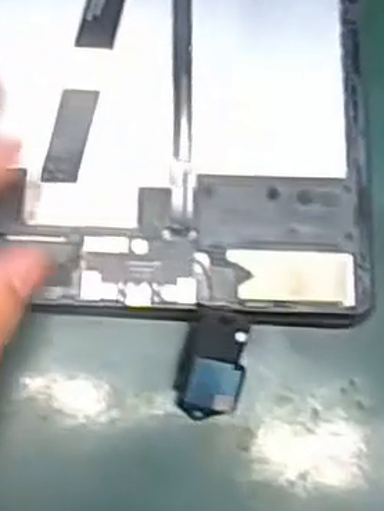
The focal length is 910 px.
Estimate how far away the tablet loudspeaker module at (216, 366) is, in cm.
30.3
